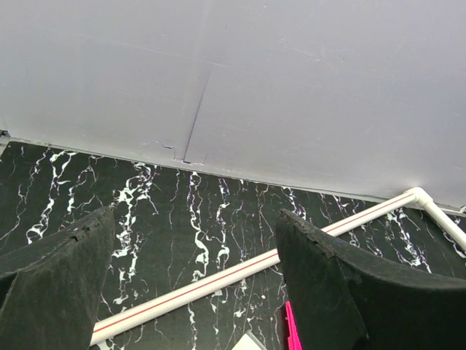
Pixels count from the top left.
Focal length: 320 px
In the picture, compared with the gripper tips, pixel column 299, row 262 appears lower.
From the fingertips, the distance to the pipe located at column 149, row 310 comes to 0.354 m.
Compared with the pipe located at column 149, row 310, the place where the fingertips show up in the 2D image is higher.
